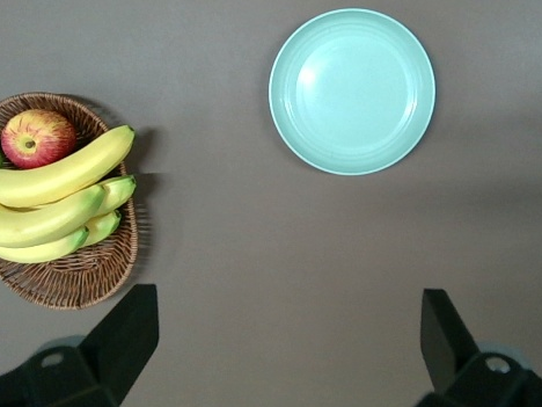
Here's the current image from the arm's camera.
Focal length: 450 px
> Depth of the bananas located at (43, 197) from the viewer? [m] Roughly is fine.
about 0.50m
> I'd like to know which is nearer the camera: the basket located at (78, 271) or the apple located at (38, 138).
the apple
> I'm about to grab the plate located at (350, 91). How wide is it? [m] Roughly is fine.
about 0.20m
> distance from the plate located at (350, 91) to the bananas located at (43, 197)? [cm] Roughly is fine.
about 37cm
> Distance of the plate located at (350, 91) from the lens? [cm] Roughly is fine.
about 56cm
